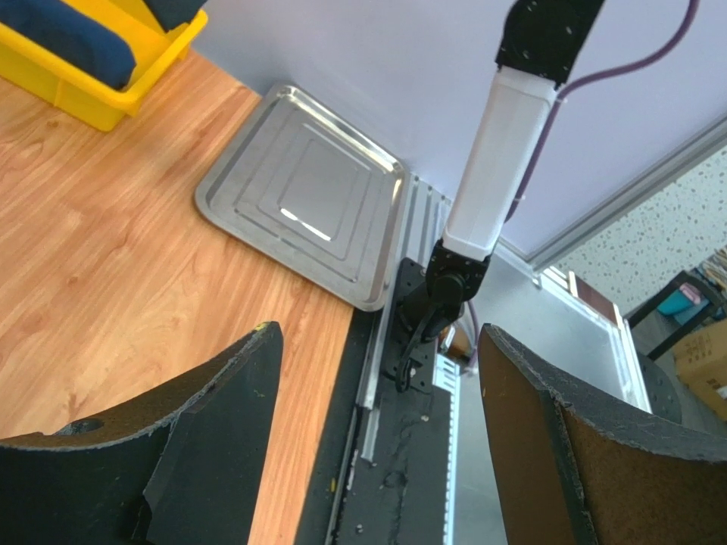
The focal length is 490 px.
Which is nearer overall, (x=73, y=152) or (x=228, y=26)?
(x=73, y=152)

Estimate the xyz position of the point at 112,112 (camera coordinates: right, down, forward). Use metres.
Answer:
(-0.254, -0.162, 0.507)

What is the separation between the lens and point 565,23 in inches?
14.49

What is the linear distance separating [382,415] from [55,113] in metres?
0.461

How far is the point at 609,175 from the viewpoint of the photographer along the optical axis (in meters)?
0.787

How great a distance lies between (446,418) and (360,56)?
0.537m

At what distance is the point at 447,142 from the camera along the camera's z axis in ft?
2.652

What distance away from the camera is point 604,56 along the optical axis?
675 millimetres

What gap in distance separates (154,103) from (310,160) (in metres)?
0.213

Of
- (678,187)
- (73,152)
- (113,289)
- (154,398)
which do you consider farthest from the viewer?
(678,187)

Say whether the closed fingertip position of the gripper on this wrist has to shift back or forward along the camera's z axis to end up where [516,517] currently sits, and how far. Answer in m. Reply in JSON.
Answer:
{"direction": "back", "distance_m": 0.043}

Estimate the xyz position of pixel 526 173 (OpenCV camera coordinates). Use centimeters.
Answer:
(16.4, -9.9, 48.6)

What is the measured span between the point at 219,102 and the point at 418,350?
422 mm

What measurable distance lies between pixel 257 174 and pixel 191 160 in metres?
0.084

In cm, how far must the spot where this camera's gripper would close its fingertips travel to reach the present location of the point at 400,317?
47.4

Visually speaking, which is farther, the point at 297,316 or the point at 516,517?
the point at 297,316

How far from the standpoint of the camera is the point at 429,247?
2.501ft

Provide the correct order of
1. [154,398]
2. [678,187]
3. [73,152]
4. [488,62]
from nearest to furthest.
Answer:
[154,398] → [73,152] → [488,62] → [678,187]

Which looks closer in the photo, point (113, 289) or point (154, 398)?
point (154, 398)

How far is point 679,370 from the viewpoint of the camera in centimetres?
312.1

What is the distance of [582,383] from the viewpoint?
0.095 metres

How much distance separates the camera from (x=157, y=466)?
67mm

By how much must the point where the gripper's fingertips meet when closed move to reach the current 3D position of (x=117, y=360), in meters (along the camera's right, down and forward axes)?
(-0.208, 0.053, 0.263)

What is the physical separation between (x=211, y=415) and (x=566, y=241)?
2.869ft

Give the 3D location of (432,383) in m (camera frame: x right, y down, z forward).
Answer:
(0.086, 0.136, 0.599)

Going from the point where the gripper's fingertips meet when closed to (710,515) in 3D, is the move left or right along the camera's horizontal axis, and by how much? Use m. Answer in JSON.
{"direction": "right", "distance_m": 0.030}

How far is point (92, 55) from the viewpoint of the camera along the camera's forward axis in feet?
1.705
